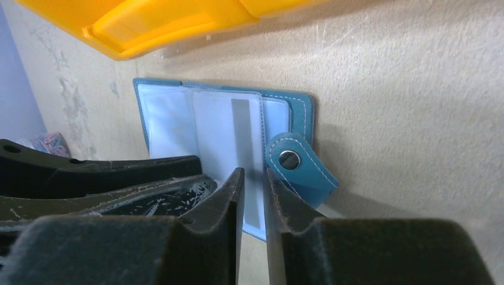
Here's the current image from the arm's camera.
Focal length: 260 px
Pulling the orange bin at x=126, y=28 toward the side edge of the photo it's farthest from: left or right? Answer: Right
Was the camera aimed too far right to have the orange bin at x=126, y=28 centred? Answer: Yes
